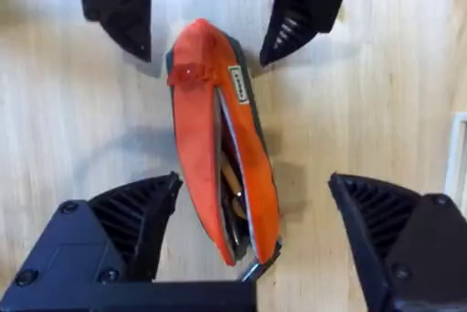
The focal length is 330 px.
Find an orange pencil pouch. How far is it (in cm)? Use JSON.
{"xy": [217, 137], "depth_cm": 28.4}
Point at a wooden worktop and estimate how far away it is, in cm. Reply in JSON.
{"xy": [38, 119], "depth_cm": 32.9}
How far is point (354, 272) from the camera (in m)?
0.415
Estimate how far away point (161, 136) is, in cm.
35.3
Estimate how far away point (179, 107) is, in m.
0.300
